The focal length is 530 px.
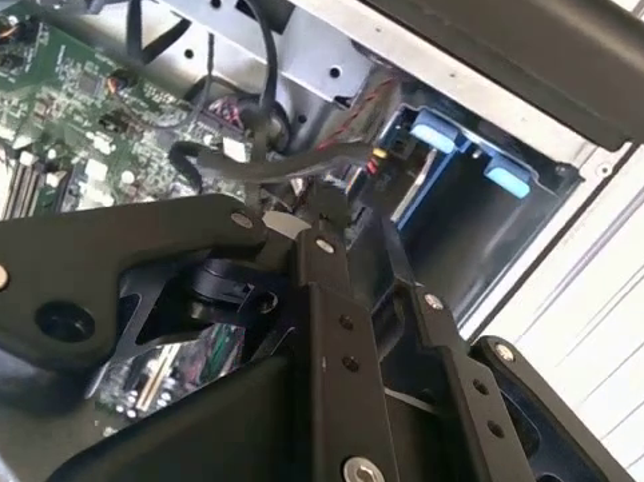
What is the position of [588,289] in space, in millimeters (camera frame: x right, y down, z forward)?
(194, 35, 379)

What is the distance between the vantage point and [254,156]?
0.250 meters

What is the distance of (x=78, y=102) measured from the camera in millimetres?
343

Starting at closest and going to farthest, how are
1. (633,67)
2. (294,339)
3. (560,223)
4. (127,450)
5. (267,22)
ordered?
(127,450), (294,339), (633,67), (560,223), (267,22)

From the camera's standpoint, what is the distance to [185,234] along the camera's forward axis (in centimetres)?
9.7

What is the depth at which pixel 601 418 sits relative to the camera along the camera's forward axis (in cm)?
42.1

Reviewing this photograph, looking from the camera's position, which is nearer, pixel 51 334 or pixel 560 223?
pixel 51 334

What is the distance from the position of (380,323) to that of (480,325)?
98 millimetres

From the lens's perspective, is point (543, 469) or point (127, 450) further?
point (543, 469)

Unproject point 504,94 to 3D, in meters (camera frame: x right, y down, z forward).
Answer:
(0.059, -0.047, 0.169)

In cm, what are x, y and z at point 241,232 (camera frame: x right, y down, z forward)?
(-1.7, -0.2, 10.9)

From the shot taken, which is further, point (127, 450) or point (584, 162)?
point (584, 162)

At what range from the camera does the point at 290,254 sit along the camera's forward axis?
117 millimetres

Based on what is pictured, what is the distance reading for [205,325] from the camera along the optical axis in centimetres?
10.4

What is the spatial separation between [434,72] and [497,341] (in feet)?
0.302

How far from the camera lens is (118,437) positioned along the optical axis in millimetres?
64

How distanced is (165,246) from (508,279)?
147mm

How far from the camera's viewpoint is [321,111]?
339 millimetres

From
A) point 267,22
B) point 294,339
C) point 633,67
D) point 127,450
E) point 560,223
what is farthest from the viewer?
point 267,22

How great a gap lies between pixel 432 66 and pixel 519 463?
0.127 meters

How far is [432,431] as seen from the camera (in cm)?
8.6

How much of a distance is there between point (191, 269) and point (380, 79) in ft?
0.559

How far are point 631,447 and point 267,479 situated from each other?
1.551ft
